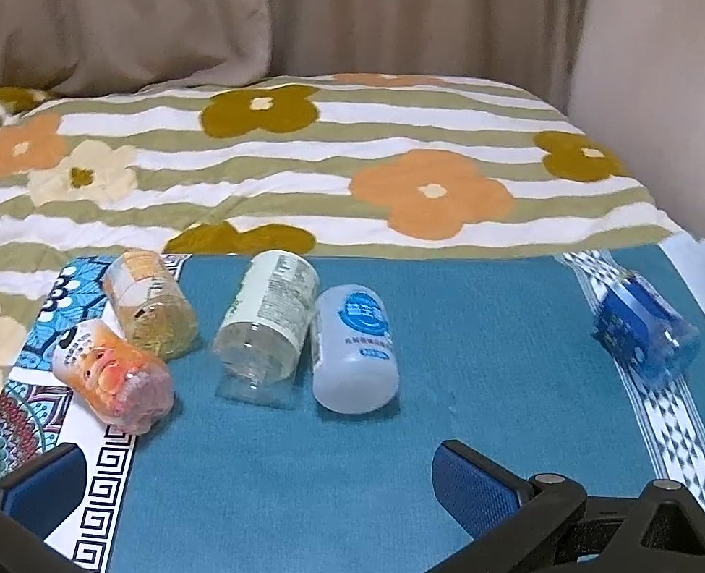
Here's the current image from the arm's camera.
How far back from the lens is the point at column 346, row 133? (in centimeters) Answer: 108.4 centimeters
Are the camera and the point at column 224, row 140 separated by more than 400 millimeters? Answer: Yes
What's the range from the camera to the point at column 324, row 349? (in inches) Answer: 14.2 inches
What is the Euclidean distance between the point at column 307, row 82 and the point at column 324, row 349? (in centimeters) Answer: 106.0 centimeters
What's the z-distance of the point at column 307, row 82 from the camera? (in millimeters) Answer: 1266 millimeters
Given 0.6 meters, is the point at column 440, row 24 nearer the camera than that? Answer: No
